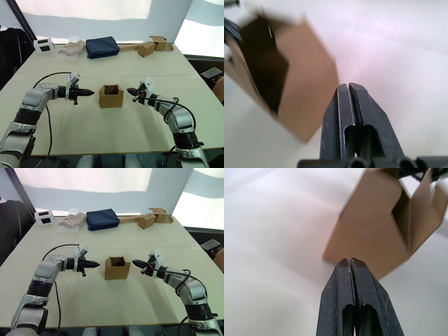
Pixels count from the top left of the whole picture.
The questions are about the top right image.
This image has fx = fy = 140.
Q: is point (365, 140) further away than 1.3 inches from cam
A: Yes
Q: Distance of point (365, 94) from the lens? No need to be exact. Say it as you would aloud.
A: Three inches
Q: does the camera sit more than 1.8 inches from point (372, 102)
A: Yes
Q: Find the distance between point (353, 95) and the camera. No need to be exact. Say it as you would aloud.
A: Three inches
